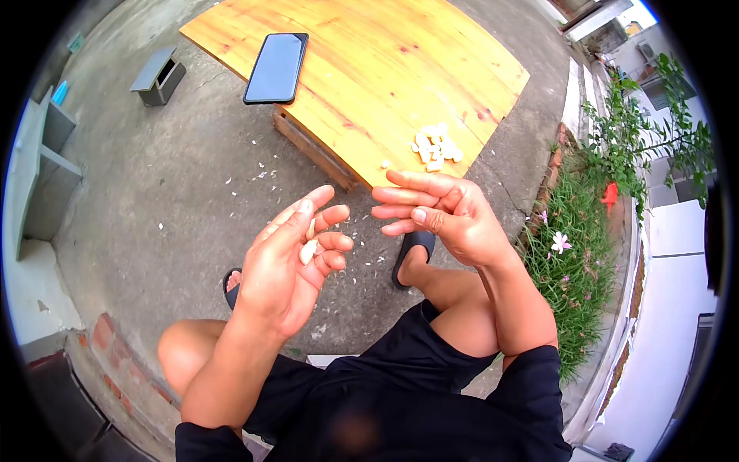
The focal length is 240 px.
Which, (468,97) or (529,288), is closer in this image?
(529,288)

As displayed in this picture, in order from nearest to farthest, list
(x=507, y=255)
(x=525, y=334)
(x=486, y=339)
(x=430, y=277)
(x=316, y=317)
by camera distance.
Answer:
(x=507, y=255) → (x=525, y=334) → (x=486, y=339) → (x=430, y=277) → (x=316, y=317)

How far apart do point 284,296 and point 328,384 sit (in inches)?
12.81

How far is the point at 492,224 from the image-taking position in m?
0.219

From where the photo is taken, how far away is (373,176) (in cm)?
30.3

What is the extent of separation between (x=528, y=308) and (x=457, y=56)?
49.7 cm

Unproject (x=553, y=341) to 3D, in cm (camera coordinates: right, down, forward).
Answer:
(30.1, 16.6, 25.5)

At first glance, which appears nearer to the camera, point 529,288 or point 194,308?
point 529,288

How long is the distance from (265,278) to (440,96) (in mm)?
382

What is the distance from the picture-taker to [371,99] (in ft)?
1.026

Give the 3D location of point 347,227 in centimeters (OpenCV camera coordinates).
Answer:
(-5.4, -3.1, 80.7)

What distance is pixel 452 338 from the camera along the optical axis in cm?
36.5

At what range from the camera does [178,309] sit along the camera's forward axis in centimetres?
62.8

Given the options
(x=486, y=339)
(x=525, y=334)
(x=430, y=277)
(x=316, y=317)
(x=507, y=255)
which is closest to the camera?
(x=507, y=255)

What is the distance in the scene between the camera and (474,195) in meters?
0.220

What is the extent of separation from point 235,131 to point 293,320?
2.711 feet

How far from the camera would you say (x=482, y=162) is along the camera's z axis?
0.961 m

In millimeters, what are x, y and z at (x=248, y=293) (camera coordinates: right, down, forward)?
(-95, 47, 176)

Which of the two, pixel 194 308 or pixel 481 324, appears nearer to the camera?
pixel 481 324

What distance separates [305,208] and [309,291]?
0.086 m

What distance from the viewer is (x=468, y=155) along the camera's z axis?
0.340 m

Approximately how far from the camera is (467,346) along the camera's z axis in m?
0.346

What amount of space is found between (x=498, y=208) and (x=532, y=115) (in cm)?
93.7
